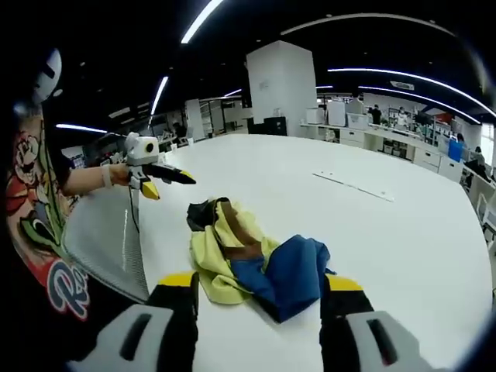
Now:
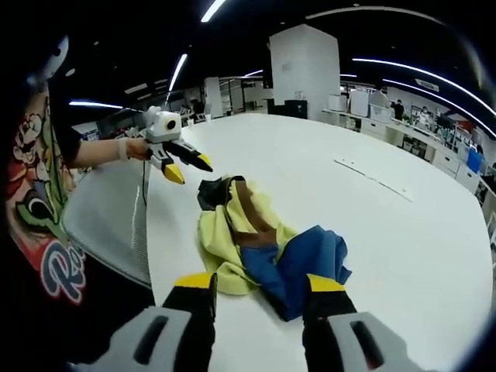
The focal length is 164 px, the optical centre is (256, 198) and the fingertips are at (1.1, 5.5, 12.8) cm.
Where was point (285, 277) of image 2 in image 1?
[273, 283]
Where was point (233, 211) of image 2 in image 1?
[221, 230]
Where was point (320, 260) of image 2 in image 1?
[302, 266]
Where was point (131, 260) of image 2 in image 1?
[131, 282]
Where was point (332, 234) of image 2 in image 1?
[312, 241]
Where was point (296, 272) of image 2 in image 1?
[283, 277]
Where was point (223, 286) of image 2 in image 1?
[217, 296]
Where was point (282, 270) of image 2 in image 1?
[271, 277]
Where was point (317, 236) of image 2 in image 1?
[298, 245]
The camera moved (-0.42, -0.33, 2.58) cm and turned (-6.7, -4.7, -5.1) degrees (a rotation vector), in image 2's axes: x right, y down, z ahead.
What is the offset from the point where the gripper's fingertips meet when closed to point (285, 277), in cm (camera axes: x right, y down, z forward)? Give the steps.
In image 1: (273, 283)
Lens distortion: too large to triangulate
Depth by eye ≈ 16.8 cm
Right of the camera ≈ 3.2 cm
Down from the camera ≈ 8.9 cm
Offset = (right, down, depth) - fingertips = (3.2, 8.9, 16.8) - (1.1, 5.5, 12.8) = (2.1, 3.4, 4.0) cm
Would the fingertips close on that exact spot? no
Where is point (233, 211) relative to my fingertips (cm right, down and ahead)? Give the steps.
In image 1: (221, 230)
Lens distortion: small
Corrected for the turn = (221, 230) rotated by (6.7, 4.7, 5.1) degrees = (233, 208)
Shift in y = 208 - 211 = -3 px, too small to triangulate
Depth by eye ≈ 24.7 cm
Right of the camera = (x - centre x) · depth / focal length = (233 - 256) · 24.7 / 164 = -3.5 cm
Down from the camera = (y - centre y) · depth / focal length = (211 - 198) · 24.7 / 164 = 2.0 cm
Offset = (right, down, depth) - fingertips = (-3.5, 2.0, 24.7) - (1.1, 5.5, 12.8) = (-4.6, -3.5, 11.9) cm
Would the fingertips close on that exact spot? no
